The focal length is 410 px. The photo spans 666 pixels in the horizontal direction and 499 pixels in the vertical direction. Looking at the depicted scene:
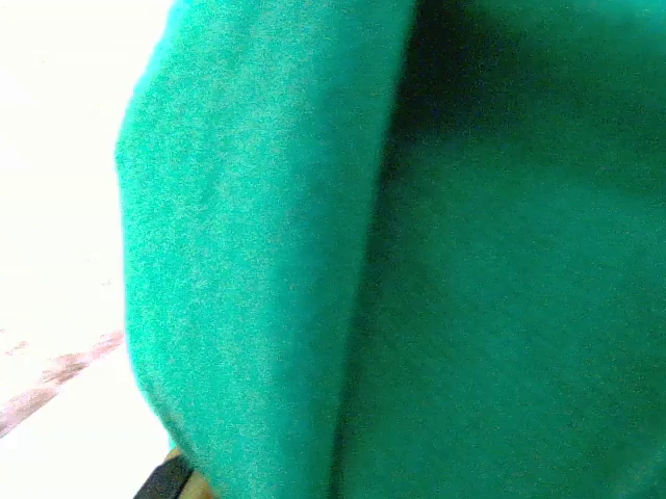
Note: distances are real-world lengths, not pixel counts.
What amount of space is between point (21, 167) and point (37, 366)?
0.314 metres

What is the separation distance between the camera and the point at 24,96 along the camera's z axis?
0.424 meters

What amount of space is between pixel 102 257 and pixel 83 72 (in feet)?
0.810

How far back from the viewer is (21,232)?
490 mm

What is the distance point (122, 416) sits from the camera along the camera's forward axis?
22.32 inches

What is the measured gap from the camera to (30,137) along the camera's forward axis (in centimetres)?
44.5

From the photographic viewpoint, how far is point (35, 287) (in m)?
0.535

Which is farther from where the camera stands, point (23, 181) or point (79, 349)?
point (79, 349)

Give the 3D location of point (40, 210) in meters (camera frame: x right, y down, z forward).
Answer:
(-0.361, -0.047, 0.490)

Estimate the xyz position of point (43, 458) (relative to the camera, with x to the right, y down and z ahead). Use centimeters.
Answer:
(-41.1, 29.5, 56.4)

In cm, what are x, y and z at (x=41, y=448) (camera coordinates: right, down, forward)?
(-42.1, 28.5, 57.4)

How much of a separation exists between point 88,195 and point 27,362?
0.278 metres

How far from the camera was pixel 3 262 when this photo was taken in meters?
0.497

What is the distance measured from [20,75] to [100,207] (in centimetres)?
17.1

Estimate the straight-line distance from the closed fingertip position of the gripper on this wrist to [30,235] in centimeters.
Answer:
55.8

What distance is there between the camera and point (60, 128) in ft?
1.501

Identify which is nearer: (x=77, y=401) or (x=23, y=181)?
(x=23, y=181)

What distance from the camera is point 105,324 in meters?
0.627

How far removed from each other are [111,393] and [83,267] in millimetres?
192

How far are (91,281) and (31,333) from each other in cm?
10.7

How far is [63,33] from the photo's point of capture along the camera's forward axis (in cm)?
41.5

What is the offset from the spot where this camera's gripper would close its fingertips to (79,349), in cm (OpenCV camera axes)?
(-39.9, 12.0, 53.0)

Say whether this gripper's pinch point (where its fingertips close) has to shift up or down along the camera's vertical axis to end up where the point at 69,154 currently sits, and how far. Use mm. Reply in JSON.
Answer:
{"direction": "up", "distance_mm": 148}

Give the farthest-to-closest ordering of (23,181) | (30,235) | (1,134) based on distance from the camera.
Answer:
1. (30,235)
2. (23,181)
3. (1,134)

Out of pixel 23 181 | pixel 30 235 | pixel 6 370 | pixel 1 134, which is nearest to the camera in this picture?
pixel 1 134

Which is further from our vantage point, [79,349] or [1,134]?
[79,349]
